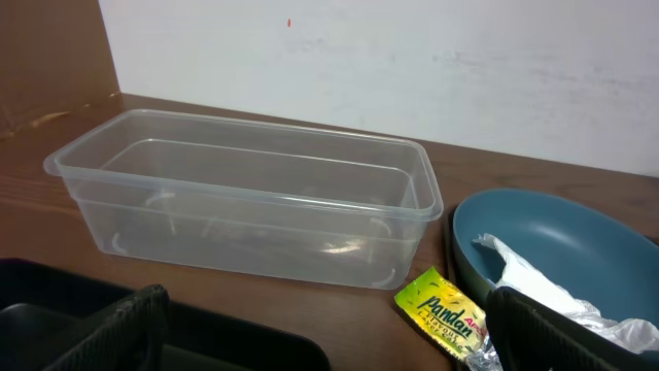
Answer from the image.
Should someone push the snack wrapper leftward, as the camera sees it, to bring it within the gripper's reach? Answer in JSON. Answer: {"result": "yes"}
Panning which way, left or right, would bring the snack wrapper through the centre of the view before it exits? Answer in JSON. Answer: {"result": "right"}
